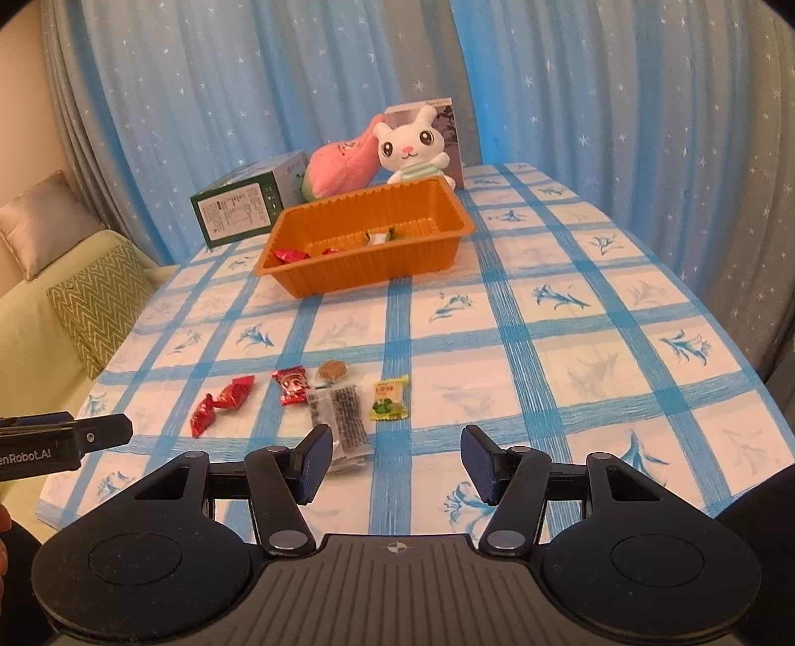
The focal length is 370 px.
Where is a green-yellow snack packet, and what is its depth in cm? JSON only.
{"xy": [387, 402], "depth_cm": 29.8}
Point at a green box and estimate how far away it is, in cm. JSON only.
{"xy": [238, 207], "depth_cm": 66.7}
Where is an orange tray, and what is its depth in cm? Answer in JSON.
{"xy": [429, 220], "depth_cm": 57.4}
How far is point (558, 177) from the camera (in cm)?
80.8
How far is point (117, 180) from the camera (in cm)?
108.9
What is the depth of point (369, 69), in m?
0.78
